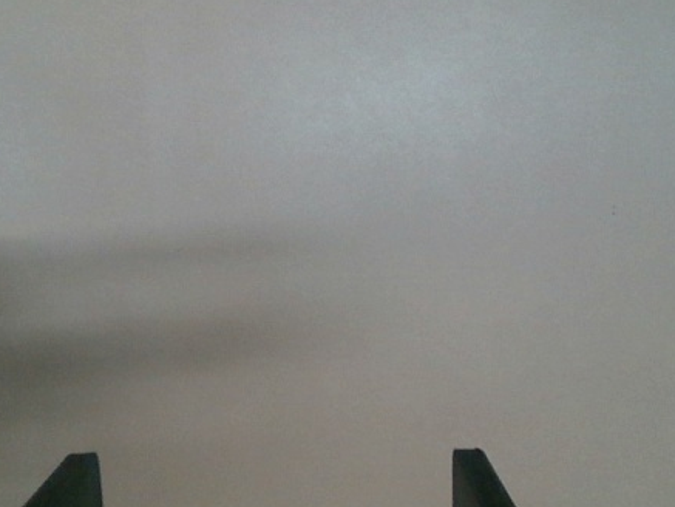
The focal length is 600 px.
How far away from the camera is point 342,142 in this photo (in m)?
0.599

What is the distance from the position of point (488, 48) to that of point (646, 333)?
346 millimetres

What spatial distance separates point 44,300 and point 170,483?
9.44 inches

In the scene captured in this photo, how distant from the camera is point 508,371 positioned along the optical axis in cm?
65.1

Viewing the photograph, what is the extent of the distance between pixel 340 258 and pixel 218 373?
178mm

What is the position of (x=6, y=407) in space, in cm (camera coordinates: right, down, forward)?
(-35.4, 16.4, 62.6)

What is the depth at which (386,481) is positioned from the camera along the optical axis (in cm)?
66.5

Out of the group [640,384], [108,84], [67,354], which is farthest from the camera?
[640,384]

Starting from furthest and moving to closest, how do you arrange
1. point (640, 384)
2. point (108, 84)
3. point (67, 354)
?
1. point (640, 384)
2. point (67, 354)
3. point (108, 84)

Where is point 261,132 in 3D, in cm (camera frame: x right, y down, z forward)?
(-7.6, -12.1, 59.3)

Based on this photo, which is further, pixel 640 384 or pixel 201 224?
pixel 640 384

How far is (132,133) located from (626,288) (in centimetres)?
53.7

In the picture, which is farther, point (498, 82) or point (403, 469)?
point (403, 469)

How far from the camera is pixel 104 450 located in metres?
0.640

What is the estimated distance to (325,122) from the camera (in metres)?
0.595

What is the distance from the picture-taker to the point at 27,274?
604 millimetres

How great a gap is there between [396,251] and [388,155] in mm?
99

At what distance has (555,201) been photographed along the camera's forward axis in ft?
2.042

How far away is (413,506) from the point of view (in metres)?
0.672

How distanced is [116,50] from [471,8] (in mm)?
350

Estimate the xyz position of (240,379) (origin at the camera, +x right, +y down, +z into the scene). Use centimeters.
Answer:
(-10.4, 13.4, 63.6)

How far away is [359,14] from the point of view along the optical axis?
1.900ft
